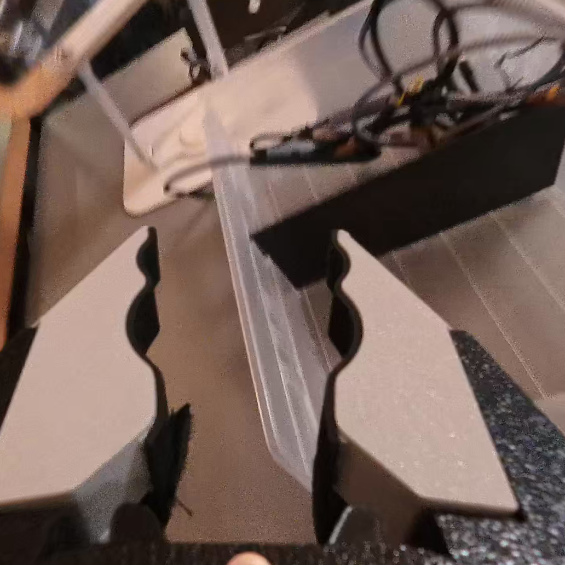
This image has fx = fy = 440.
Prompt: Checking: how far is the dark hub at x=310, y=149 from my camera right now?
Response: About 30.4 cm

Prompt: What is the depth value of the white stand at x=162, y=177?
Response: About 46.9 cm

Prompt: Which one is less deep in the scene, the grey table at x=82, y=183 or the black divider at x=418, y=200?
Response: The black divider

